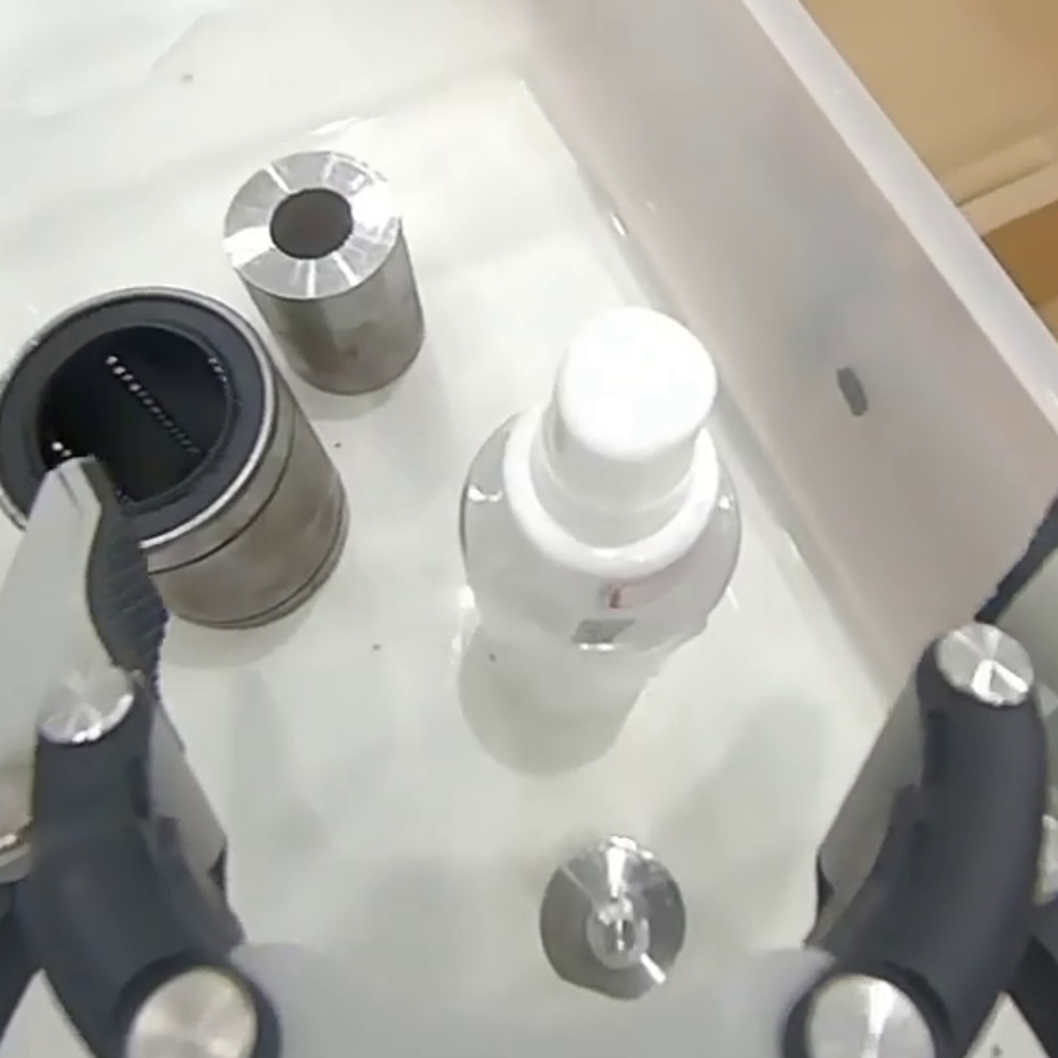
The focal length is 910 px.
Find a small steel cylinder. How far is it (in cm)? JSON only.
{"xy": [327, 272], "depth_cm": 19.2}
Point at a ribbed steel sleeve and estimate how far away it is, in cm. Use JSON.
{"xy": [247, 522], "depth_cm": 15.8}
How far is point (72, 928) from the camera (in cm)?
6.9
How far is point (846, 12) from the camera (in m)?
0.282
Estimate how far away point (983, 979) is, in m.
0.065
